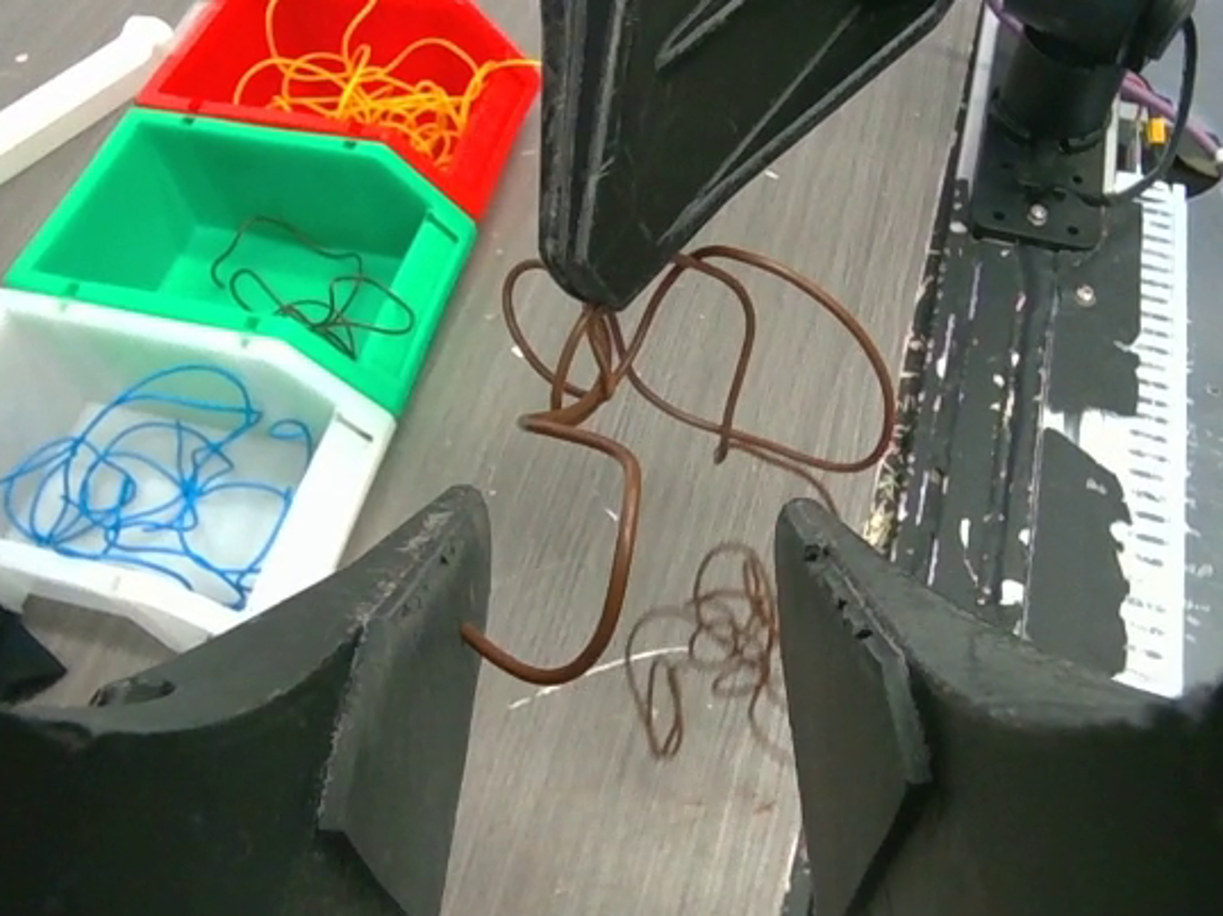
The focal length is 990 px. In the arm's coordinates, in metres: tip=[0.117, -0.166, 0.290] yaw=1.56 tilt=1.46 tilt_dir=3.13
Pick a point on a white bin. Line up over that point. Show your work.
White bin: pixel (44, 362)
Going straight down, the gripper lands at: (655, 834)
Offset right in the image ~ -0.280 m
Offset up in the image ~ 0.193 m
Image right, in the arm's axes = (cos(yaw), sin(yaw)) = (cos(1.56), sin(1.56)) = (0.011, 1.000)
Image up, in the arm's axes = (-sin(yaw), cos(yaw)) = (-1.000, 0.011)
Move = offset right * image right + offset up * image up = -0.280 * (0.011, 1.000) + 0.193 * (-1.000, 0.011) = (-0.196, -0.278) m
Target = tip + move = (0.117, -0.166) + (-0.196, -0.278) = (-0.079, -0.444) m
Length of the move = sqrt((-0.196)**2 + (-0.278)**2) = 0.340 m
Lined up before the move (within 0.02 m)? 0.340 >= 0.02, so no
